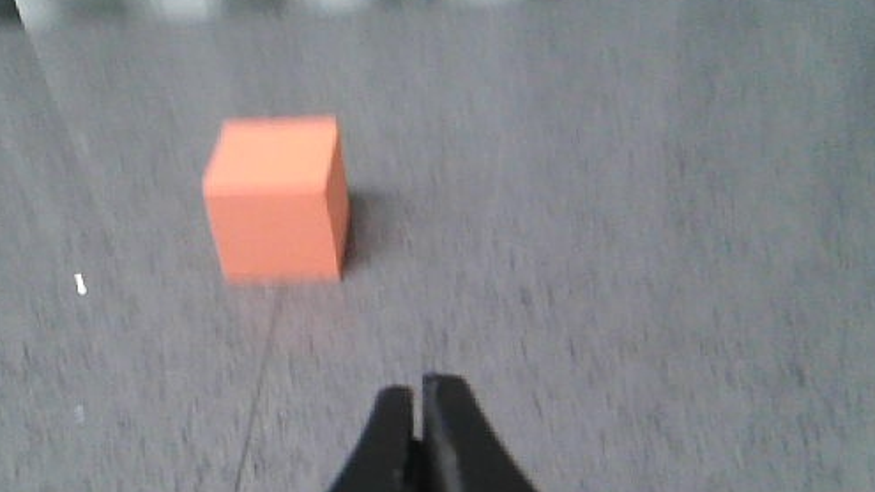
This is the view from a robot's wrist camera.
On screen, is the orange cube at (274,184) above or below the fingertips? Above
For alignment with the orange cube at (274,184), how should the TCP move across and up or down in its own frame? 7.0 centimeters to the left / 6.6 centimeters down
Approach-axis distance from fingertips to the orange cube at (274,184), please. Approx. 30.0 centimeters
